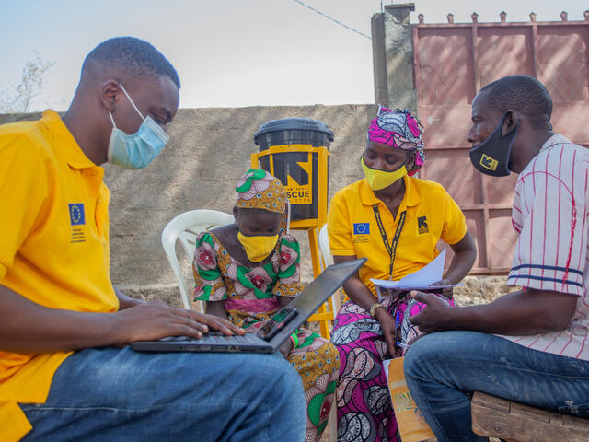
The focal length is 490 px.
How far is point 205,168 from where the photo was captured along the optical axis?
5293 millimetres

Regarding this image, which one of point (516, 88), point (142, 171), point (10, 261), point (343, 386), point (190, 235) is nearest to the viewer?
point (10, 261)

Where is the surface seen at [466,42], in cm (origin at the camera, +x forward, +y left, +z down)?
(558, -196, -203)

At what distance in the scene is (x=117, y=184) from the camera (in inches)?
204

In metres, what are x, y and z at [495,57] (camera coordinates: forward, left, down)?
(5.58, -2.29, -1.86)

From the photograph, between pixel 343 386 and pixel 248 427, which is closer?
pixel 248 427

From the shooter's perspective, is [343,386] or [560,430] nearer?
[560,430]

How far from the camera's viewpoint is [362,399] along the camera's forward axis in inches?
91.7

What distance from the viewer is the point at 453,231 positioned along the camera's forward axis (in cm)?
299

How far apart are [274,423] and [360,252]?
169 cm

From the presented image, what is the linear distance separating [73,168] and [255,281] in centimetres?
138

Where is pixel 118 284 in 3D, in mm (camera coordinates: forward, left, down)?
(5113, 1841, 658)

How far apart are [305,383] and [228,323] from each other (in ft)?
2.73

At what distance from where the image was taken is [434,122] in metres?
5.52

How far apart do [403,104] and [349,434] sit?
4.05 metres

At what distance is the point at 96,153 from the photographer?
1.59 metres

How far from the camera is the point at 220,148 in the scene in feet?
17.5

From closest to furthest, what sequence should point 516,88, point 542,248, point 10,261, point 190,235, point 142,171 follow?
1. point 10,261
2. point 542,248
3. point 516,88
4. point 190,235
5. point 142,171

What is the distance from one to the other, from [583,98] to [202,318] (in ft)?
18.6

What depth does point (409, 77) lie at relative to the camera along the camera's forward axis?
18.2ft

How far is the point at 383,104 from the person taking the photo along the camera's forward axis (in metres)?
5.55

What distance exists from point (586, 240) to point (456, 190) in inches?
157
